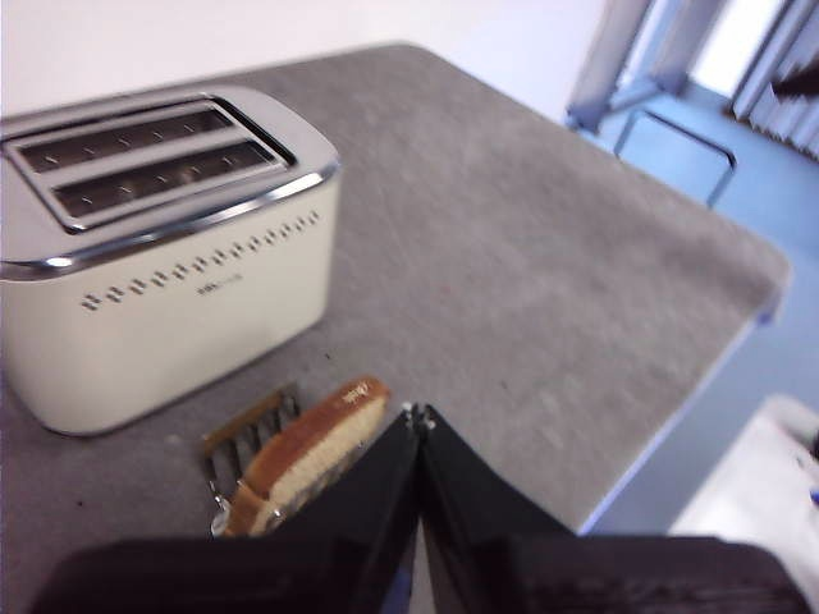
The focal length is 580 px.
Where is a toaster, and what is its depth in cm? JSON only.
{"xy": [159, 244], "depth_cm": 34.8}
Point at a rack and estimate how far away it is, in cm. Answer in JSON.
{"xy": [243, 434], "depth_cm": 46.1}
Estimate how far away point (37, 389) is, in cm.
38.1
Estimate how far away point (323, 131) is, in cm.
82.0
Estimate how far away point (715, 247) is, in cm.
78.1
